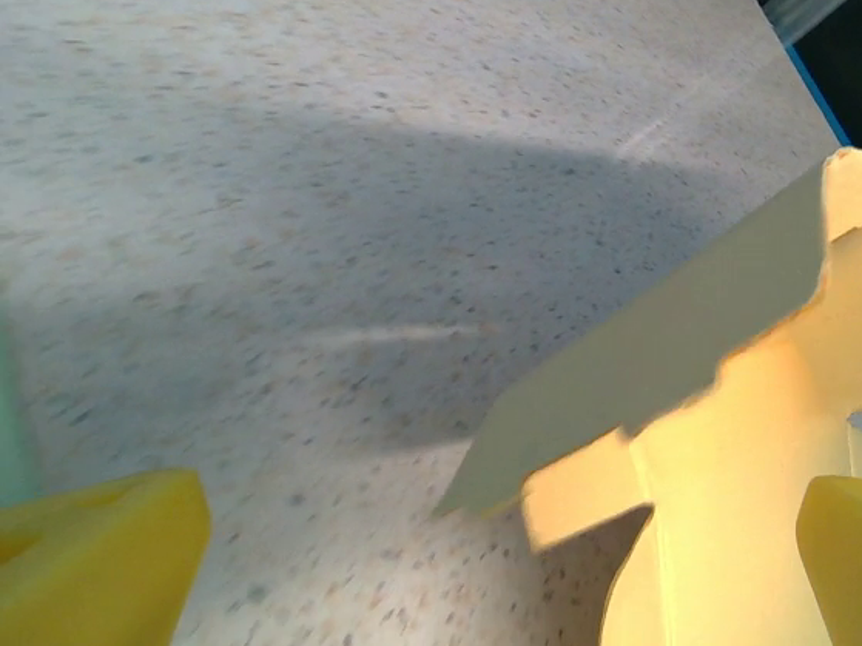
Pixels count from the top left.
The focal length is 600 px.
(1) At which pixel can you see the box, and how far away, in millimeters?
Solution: (725, 323), 88 millimetres
